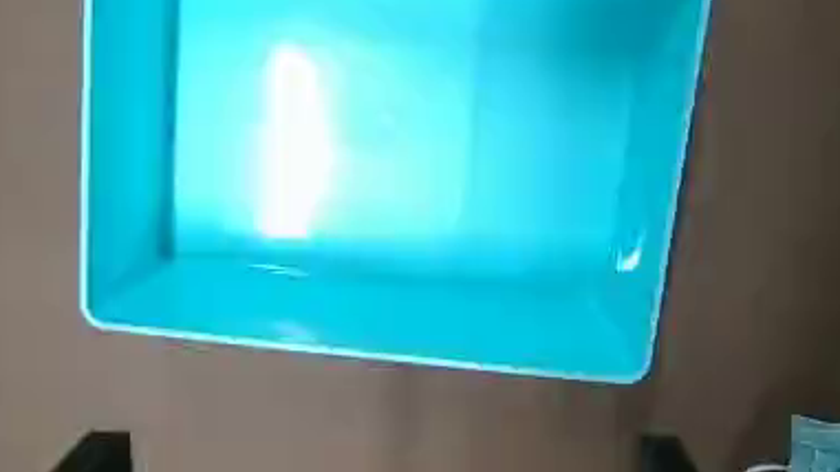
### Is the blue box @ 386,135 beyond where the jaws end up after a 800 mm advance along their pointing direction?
No

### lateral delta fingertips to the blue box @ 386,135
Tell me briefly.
My estimate is 28 mm to the left.

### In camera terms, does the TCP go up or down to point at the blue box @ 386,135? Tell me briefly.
I'd say up.

